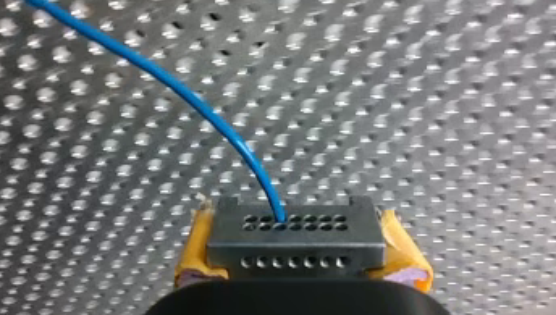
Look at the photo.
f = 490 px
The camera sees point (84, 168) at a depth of 0.30 m.
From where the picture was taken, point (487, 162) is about 0.30 m away.
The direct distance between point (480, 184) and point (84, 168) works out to 0.25 m.
